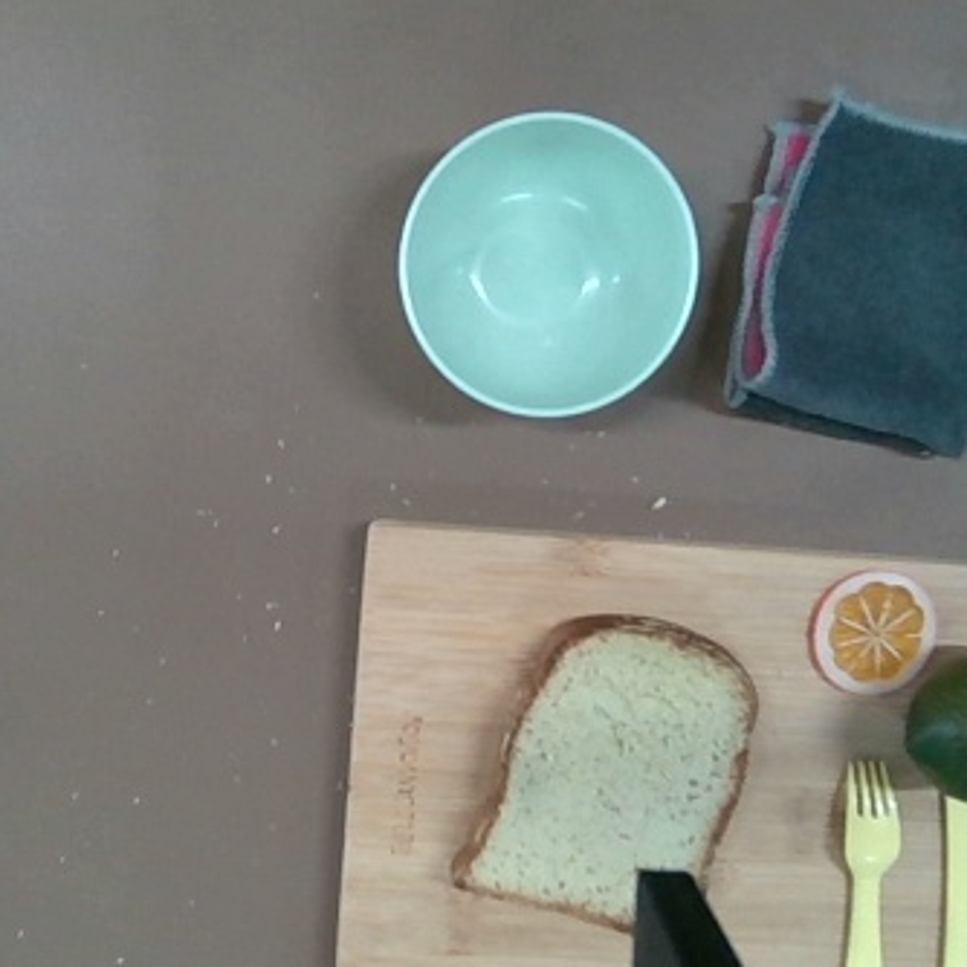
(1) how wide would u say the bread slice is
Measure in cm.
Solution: That'd be about 10.7 centimetres.
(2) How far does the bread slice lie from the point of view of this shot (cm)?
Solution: Somewhere near 50.8 centimetres.
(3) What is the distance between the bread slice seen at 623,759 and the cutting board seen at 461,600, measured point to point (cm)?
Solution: Somewhere around 10.4 centimetres.
